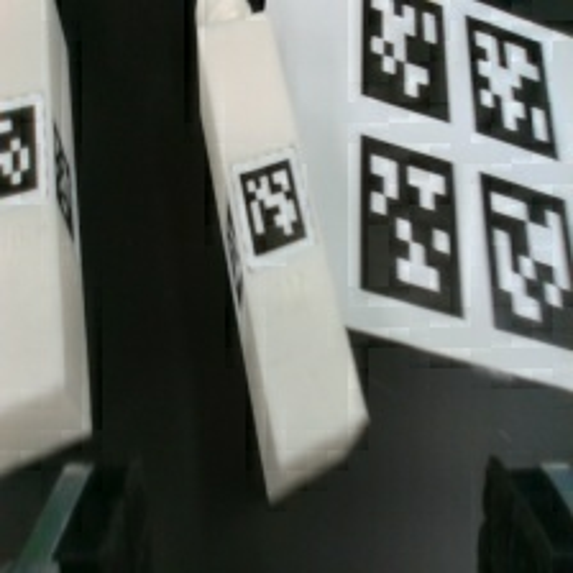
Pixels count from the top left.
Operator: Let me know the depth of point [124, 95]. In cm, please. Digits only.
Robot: 18.0
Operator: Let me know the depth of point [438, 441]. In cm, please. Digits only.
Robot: 16.2
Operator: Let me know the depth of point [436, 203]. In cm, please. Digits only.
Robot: 19.2
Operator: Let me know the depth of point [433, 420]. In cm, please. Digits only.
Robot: 16.4
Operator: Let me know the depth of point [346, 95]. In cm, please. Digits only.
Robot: 20.0
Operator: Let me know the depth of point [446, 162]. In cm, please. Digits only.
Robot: 19.9
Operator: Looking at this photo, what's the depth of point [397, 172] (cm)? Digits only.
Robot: 19.3
